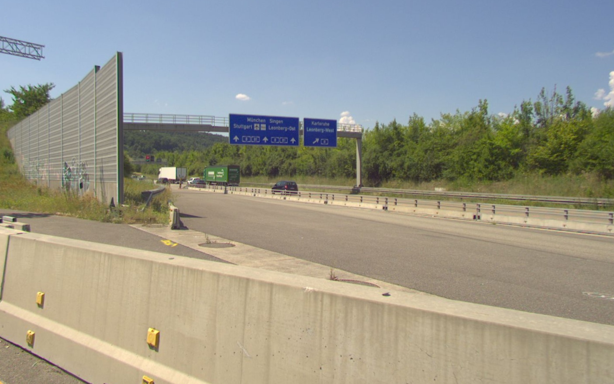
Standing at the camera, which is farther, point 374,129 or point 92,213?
point 374,129

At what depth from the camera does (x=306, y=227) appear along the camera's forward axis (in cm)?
1364

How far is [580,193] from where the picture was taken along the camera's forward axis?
38.0 metres

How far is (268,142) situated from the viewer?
2037 inches

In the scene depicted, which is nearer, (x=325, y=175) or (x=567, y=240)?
(x=567, y=240)

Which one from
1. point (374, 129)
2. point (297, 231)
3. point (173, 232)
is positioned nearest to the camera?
point (173, 232)

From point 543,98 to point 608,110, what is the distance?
5.64 meters

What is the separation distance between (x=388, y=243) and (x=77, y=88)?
18.6 m

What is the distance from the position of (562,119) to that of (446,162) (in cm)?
1136

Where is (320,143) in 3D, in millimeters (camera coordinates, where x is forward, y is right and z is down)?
(55446, 1563, -6010)

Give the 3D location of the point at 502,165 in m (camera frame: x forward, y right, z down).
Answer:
(44.97, 18.96, -2.62)

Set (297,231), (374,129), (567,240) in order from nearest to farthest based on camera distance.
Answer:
(297,231)
(567,240)
(374,129)

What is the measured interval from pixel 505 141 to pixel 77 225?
43.4 meters

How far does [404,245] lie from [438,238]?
225 centimetres

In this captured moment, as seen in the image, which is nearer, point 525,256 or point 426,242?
point 525,256

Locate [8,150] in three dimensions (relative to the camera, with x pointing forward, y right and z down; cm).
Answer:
(4002, -2944, -395)

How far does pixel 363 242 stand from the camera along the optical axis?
1042 centimetres

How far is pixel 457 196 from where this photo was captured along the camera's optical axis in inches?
1704

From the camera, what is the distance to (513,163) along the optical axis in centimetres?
4645

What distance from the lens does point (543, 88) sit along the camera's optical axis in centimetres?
4700

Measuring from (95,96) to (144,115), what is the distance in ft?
92.6

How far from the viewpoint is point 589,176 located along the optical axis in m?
38.9

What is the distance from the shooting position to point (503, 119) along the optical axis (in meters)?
49.5
